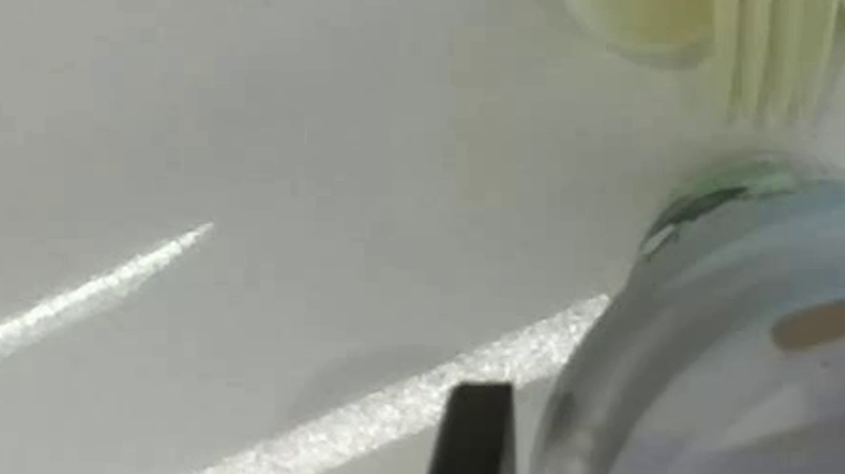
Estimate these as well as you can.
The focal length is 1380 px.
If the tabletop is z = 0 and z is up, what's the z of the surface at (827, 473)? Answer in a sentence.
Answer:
It's 0.129 metres up.
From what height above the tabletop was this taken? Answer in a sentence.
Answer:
It's 0.277 metres up.
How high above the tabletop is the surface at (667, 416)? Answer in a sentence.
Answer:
It's 0.129 metres up.
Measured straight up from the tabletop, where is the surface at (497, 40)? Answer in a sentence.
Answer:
Its height is 0.000 metres.
